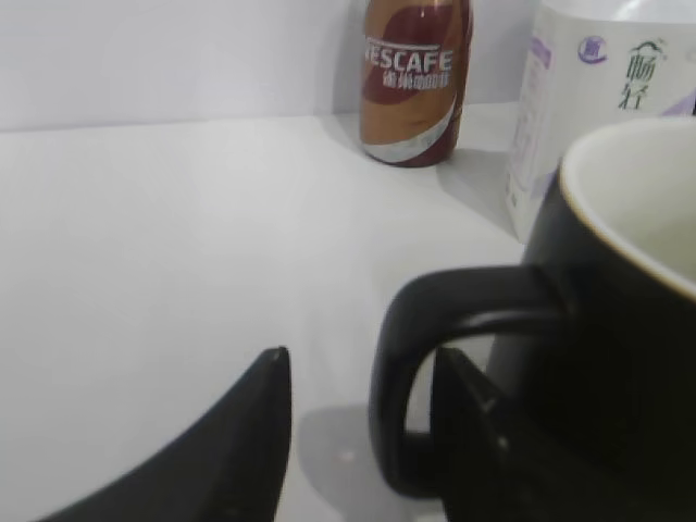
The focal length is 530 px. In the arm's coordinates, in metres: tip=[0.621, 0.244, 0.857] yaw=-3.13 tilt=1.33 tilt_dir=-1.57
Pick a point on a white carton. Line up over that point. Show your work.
White carton: at (610, 60)
Where the gripper would land: (350, 476)
Offset right in the image: about 0.088 m
Offset up in the image: about 0.113 m
Image right, in the arm's axes = (cos(yaw), sin(yaw)) = (cos(-3.13), sin(-3.13)) = (-1.000, -0.012)
Image up, in the arm's axes = (-sin(yaw), cos(yaw)) = (0.012, -1.000)
Move = offset right * image right + offset up * image up = 0.088 * (-1.000, -0.012) + 0.113 * (0.012, -1.000) = (-0.087, -0.114) m
Goal = tip + move = (0.621, 0.244) + (-0.087, -0.114) = (0.534, 0.130) m
Distance to move = sqrt((-0.087)^2 + (-0.114)^2) = 0.143 m
Lined up before moving (within 0.02 m)? 0.143 >= 0.02, so no
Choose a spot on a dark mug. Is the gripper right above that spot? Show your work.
Dark mug: at (591, 321)
Where the gripper would land: (350, 476)
Offset right in the image: about 0.036 m
Offset up in the image: about -0.015 m (measured in the arm's xy plane; from this camera angle, the point appears above the landing spot)
Image right, in the arm's axes = (cos(yaw), sin(yaw)) = (cos(-3.13), sin(-3.13)) = (-1.000, -0.012)
Image up, in the arm's axes = (-sin(yaw), cos(yaw)) = (0.012, -1.000)
Move = offset right * image right + offset up * image up = 0.036 * (-1.000, -0.012) + (-0.015) * (0.012, -1.000) = (-0.036, 0.015) m
Goal = tip + move = (0.621, 0.244) + (-0.036, 0.015) = (0.585, 0.259) m
Distance to move = sqrt((-0.036)^2 + 0.015^2) = 0.039 m
Lined up (within 0.02 m)? 0.039 >= 0.02, so no
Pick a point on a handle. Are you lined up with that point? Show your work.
Handle: at (443, 307)
Where the gripper would land: (350, 476)
Offset right in the image: about 0.014 m
Offset up in the image: about -0.006 m (measured in the arm's xy plane; from this camera angle, the point appears above the landing spot)
Image right, in the arm's axes = (cos(yaw), sin(yaw)) = (cos(-3.13), sin(-3.13)) = (-1.000, -0.012)
Image up, in the arm's axes = (-sin(yaw), cos(yaw)) = (0.012, -1.000)
Move = offset right * image right + offset up * image up = 0.014 * (-1.000, -0.012) + (-0.006) * (0.012, -1.000) = (-0.014, 0.006) m
Goal = tip + move = (0.621, 0.244) + (-0.014, 0.006) = (0.607, 0.250) m
Distance to move = sqrt((-0.014)^2 + 0.006^2) = 0.015 m
Lined up (within 0.02 m)? 0.015 < 0.02, so yes
